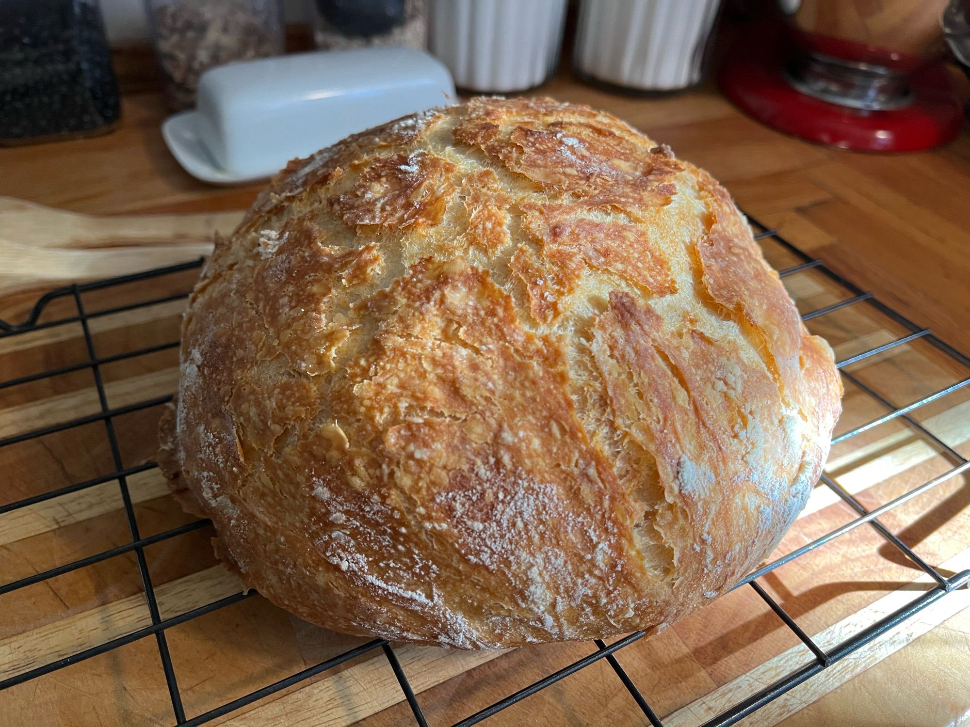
(1) Is the flour dusted crust at [494, 385] more than 50cm in width?
Solution: no
(2) Tell me the distance from the camera to the white butter dish.
Solution: It's roughly 58.0cm from the lens.
(3) Compute the depth of the flour dusted crust at [494, 385] in camera coordinates.
Solution: That's 36.7cm.
